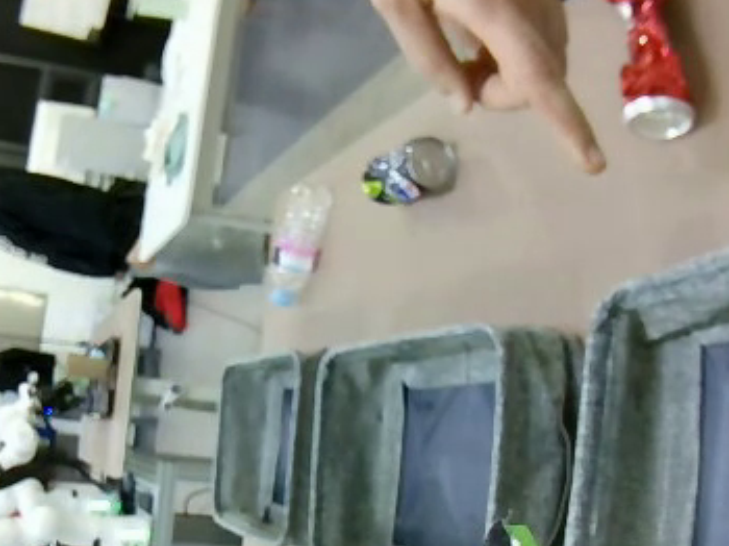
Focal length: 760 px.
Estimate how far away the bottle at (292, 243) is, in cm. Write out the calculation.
True size: about 6.7 cm
Edges: (271, 238), (319, 251)
Size in pixels = sqrt((319 - 271)^2 + (251 - 238)^2) = 50 px
Depth = focal length * true size / size in pixels = 760 * 6.7 / 50 = 101.8 cm
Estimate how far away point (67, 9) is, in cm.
525.4
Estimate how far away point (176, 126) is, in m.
2.055
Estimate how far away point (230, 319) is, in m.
4.073
